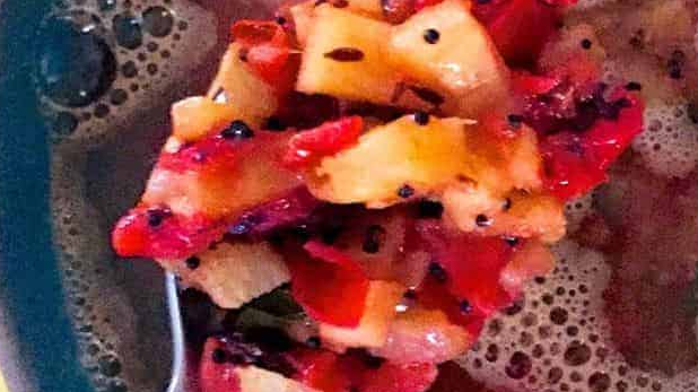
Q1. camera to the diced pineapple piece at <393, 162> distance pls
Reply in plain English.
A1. 0.225 metres, roughly.

